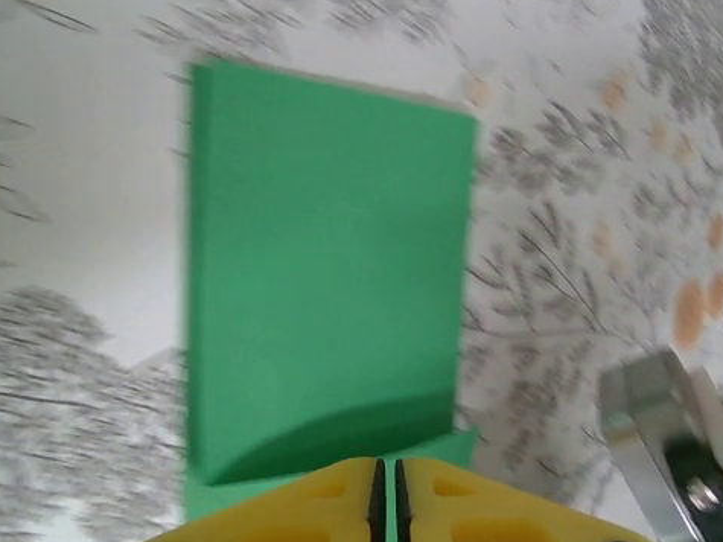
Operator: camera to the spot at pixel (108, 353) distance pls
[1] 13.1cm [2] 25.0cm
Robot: 1
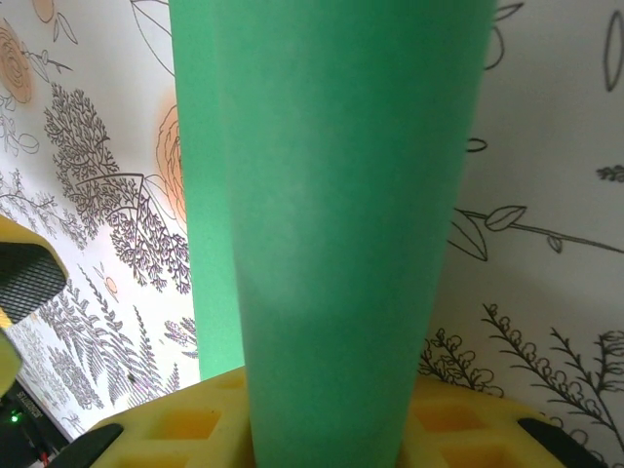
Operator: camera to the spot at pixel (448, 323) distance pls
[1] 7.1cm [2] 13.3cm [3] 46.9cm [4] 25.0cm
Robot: 1
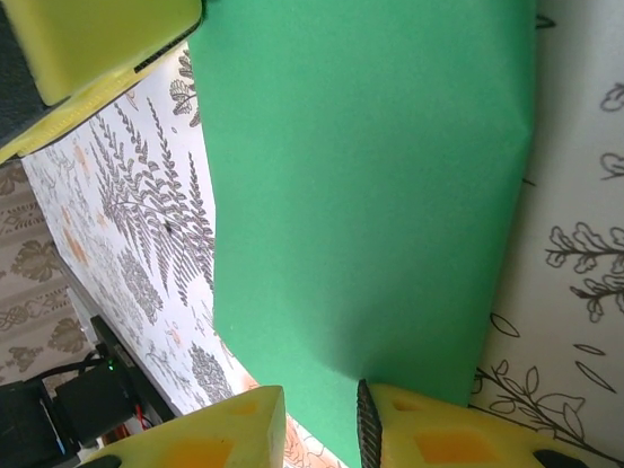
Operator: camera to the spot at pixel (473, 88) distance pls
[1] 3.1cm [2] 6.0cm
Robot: 2
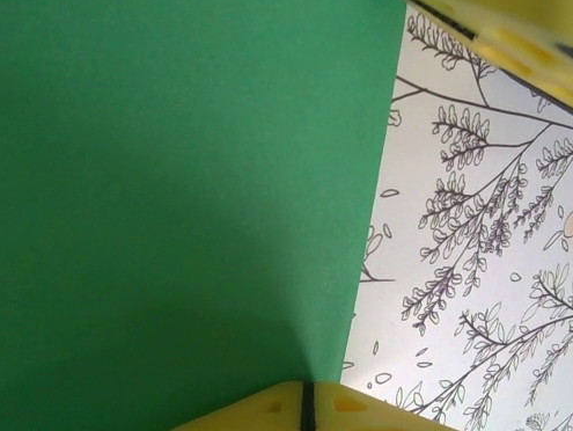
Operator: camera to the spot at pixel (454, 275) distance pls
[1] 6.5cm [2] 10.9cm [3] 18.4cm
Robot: 2
